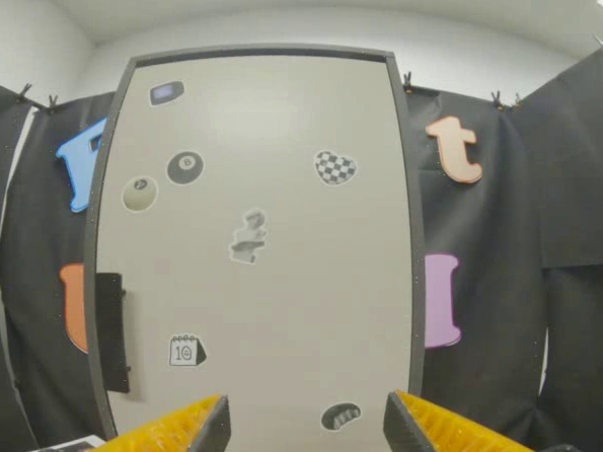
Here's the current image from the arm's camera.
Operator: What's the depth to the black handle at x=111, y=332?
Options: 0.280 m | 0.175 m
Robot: 0.280 m
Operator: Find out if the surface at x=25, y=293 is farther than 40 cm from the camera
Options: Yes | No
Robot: Yes
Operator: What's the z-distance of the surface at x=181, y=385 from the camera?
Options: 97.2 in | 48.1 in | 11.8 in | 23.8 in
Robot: 11.8 in
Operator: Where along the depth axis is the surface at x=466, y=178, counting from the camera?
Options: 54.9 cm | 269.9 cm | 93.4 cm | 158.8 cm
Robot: 93.4 cm
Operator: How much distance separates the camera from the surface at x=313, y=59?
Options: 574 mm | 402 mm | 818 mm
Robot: 402 mm
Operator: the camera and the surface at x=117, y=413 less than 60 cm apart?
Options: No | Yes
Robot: Yes
